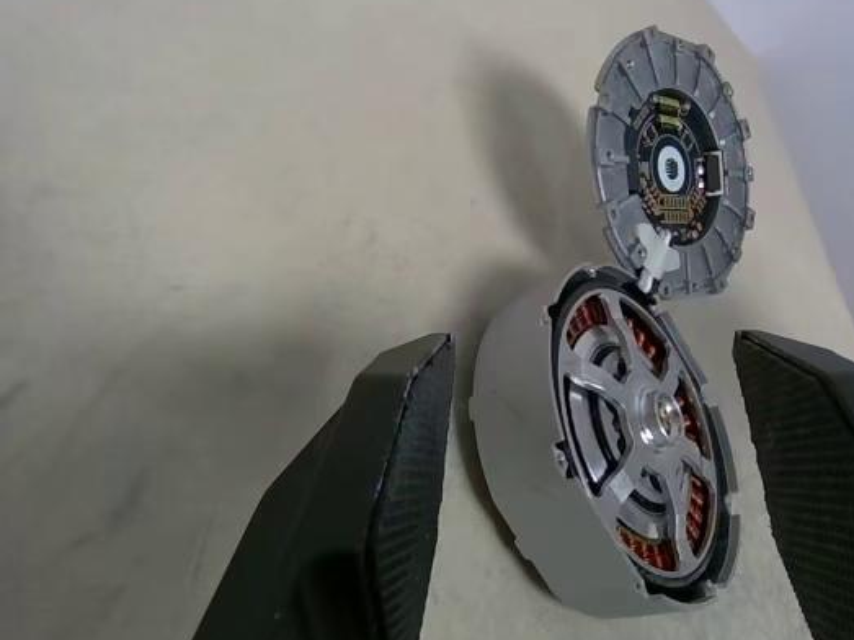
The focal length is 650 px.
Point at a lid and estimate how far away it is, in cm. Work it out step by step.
Pixel: (665, 129)
Edge pixels: (660, 31), (681, 296)
Span in pixels = √((681 − 660)² + (296 − 31)²) = 266 px
True span ≈ 8.7 cm
Distance = focal length × true span / span in pixels = 650 × 8.7 / 266 = 21.3 cm
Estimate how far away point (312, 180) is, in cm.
14.8
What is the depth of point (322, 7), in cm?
17.5
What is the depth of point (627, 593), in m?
0.142
